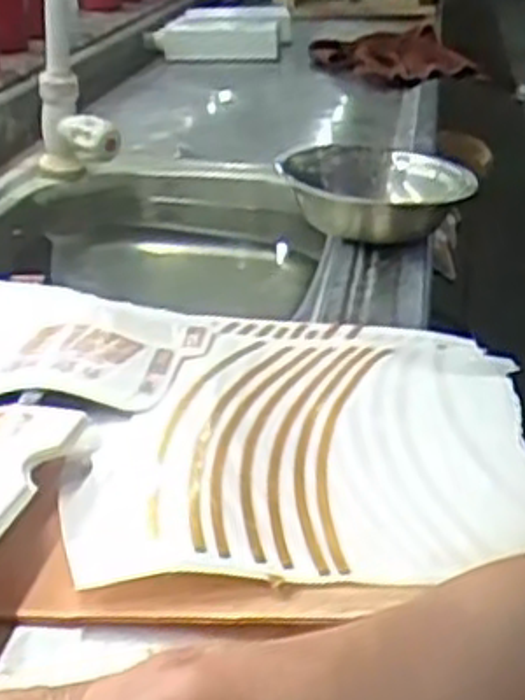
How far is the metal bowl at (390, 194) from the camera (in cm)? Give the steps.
Edges: (276, 167), (478, 189)
Physical span: about 17.0 cm
Apparent span = sqrt((478 - 276)^2 + (189 - 167)^2) = 203 px
Focal length: about 1070 px
Distance = focal length * physical span / apparent span = 1070 * 17.0 / 203 = 89.6 cm
